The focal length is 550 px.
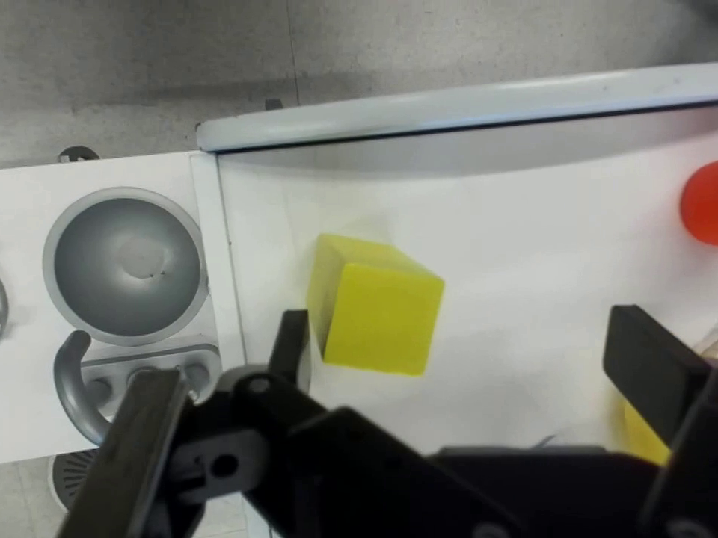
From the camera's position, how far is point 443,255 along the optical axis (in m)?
0.22

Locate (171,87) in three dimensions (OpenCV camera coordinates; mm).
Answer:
(-337, -327, 988)

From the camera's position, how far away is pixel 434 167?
0.687 ft

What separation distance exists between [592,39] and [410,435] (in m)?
1.10

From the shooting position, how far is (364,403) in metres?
0.23

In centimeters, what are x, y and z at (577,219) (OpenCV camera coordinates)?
(8.8, -2.0, 22.2)

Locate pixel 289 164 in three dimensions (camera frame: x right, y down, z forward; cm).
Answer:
(-2.5, -3.8, 20.0)

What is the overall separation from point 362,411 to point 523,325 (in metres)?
0.08

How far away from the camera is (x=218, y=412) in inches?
4.45

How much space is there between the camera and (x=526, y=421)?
241 millimetres

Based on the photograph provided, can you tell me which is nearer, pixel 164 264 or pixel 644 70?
pixel 644 70

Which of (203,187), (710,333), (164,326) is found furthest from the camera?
(164,326)

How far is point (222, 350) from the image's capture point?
0.672 ft

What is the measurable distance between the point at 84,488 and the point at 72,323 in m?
0.54

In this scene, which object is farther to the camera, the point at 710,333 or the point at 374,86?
the point at 374,86

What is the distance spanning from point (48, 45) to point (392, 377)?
1.00 m

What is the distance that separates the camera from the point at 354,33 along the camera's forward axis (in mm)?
1017

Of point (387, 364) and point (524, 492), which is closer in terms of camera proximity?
point (524, 492)

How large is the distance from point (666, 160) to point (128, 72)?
38.21 inches

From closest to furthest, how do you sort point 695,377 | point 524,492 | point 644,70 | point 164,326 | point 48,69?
point 524,492, point 695,377, point 644,70, point 164,326, point 48,69

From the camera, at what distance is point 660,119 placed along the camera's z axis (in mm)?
216

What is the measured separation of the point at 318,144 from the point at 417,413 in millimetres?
118

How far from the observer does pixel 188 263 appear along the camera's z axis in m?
0.60
